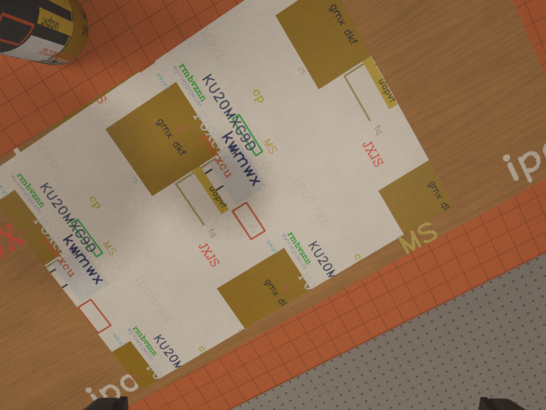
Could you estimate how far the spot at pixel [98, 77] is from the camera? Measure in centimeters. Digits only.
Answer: 32.1
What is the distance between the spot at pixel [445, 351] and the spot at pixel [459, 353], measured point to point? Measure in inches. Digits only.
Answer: 1.6
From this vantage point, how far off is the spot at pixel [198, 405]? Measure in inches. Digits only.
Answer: 14.8
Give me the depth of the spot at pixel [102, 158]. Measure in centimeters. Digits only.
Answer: 33.2
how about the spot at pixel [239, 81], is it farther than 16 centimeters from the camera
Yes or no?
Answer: yes
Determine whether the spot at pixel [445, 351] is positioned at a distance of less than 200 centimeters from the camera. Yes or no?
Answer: yes
